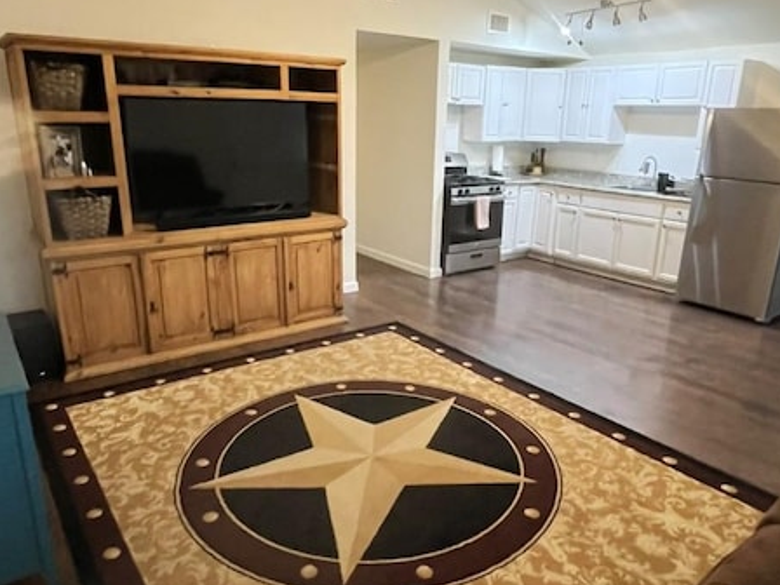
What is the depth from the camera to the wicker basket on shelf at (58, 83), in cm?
329.9
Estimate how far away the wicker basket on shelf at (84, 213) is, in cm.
346.1
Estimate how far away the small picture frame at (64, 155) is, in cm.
343.0
